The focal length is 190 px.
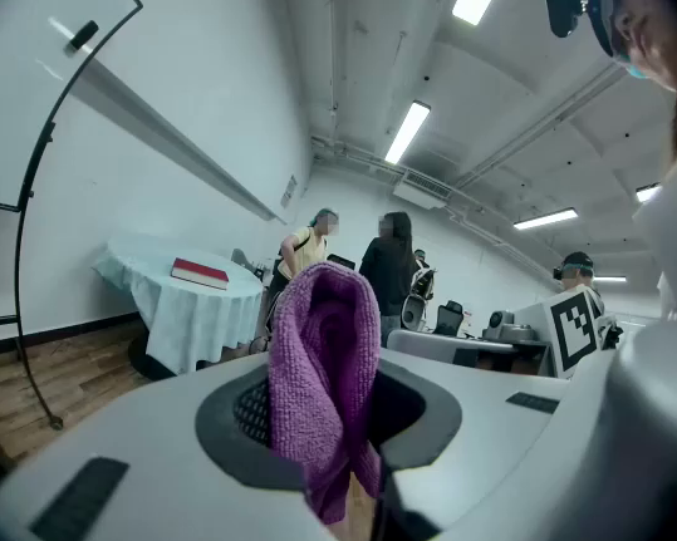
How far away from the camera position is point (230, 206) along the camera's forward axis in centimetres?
184.3

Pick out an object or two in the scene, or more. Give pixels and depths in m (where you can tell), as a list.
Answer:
- book (199, 271): 0.758 m
- cloth (322, 372)

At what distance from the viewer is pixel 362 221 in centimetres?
374.8

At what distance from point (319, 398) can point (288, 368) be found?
17 millimetres

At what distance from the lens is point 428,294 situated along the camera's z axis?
244.3cm

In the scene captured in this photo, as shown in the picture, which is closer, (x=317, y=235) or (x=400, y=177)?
(x=317, y=235)

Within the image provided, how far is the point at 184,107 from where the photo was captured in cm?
65.7

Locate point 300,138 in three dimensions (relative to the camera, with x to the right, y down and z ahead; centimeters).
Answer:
(-55.5, -203.9, 249.6)

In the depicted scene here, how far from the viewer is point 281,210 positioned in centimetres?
302.2

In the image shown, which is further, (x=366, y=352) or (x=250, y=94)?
(x=250, y=94)

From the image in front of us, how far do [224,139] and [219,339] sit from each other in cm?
143.7

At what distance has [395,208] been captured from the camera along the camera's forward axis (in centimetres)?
379.1

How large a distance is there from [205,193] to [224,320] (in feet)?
4.179

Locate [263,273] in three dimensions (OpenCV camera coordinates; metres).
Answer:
(-0.975, 0.042, 2.351)

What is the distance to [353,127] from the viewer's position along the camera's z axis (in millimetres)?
2591

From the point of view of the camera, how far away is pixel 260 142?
161.3 centimetres

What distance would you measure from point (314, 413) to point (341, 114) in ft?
11.068

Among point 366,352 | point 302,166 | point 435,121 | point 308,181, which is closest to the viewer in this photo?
point 366,352
